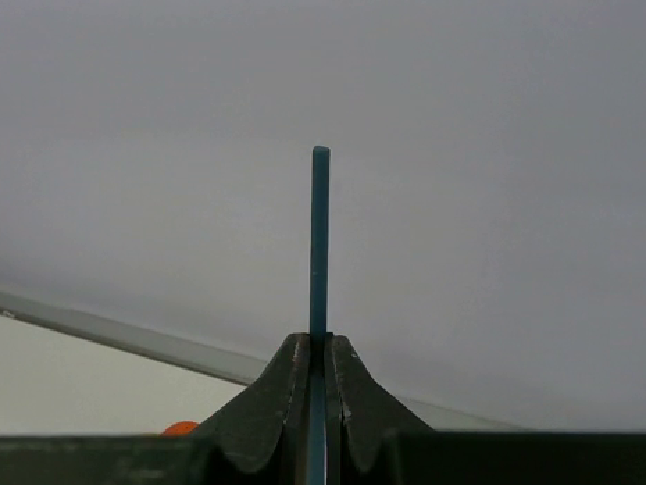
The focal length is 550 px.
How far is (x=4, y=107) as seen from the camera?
0.39 m

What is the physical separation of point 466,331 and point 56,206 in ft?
1.13

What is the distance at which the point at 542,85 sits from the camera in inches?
9.37

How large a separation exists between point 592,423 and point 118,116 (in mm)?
377

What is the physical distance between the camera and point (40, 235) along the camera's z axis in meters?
0.50

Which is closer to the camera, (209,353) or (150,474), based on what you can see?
(150,474)

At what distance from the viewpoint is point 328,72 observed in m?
0.28

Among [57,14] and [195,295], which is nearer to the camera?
[57,14]

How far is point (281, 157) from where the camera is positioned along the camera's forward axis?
32.4 cm

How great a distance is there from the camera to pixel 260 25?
0.892ft

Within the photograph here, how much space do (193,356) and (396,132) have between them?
312 mm

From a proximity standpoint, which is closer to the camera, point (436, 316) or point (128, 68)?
point (128, 68)

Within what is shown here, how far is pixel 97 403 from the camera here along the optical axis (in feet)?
1.52

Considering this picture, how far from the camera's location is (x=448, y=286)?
13.36 inches

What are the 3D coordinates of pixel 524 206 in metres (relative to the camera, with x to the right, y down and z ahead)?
(0.103, -0.018, 0.281)

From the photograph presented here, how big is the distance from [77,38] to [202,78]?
0.275ft

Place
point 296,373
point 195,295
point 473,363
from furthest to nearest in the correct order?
1. point 195,295
2. point 473,363
3. point 296,373

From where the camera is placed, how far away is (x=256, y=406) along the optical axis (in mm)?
91

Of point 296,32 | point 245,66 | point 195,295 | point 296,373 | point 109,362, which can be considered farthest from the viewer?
point 109,362

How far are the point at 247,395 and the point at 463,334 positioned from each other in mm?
288

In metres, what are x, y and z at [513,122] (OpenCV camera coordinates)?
(0.087, -0.054, 0.254)

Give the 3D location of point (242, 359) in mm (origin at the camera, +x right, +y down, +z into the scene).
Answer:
(-73, 106, 491)

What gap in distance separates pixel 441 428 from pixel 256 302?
17.3cm
